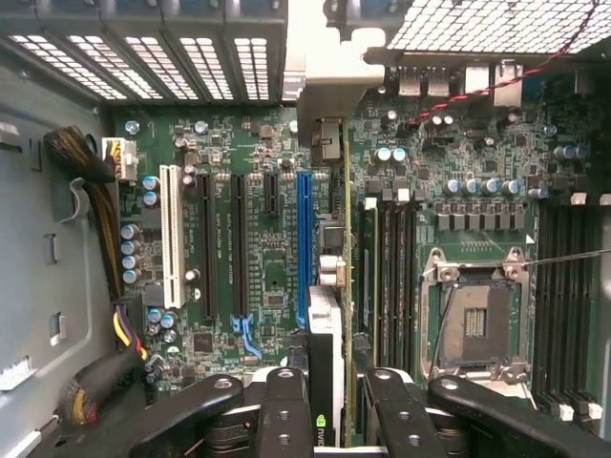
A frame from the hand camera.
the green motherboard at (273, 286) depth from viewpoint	0.244 m.
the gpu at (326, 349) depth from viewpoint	0.126 m.
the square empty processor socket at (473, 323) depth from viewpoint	0.255 m.
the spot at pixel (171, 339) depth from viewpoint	0.240 m.
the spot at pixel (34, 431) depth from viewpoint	0.159 m.
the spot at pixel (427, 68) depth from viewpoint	0.226 m.
